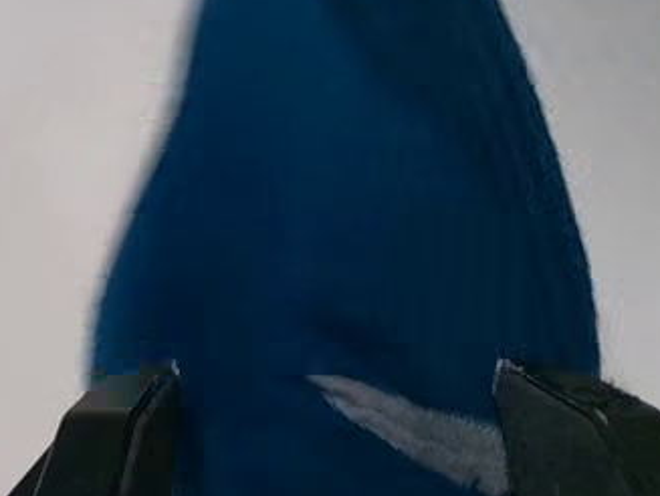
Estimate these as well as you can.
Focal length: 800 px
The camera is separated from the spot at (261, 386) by 11 centimetres.
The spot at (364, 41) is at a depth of 14 centimetres.
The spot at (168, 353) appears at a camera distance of 12 centimetres.
